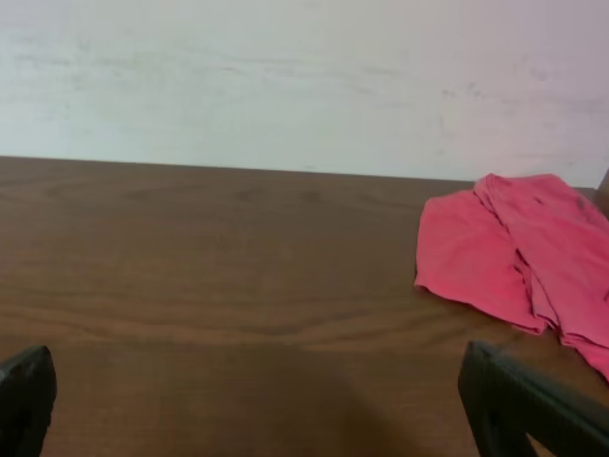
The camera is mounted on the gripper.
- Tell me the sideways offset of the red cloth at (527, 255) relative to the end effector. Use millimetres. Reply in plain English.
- The sideways correction needed to align the end effector with the red cloth is 288mm right.
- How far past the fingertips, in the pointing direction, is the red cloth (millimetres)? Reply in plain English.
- Ignoring sideways offset, the red cloth is ahead of the fingertips along the gripper's axis by 313mm.
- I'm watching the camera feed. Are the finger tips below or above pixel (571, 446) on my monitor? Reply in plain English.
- The finger tips appear above pixel (571, 446) in the picture.
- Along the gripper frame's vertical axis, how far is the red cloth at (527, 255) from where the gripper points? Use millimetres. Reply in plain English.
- In the end effector's frame, the vertical correction needed to align with the red cloth at (527, 255) is 137mm down.
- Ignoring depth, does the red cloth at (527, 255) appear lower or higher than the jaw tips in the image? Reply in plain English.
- The red cloth at (527, 255) is higher in the image.
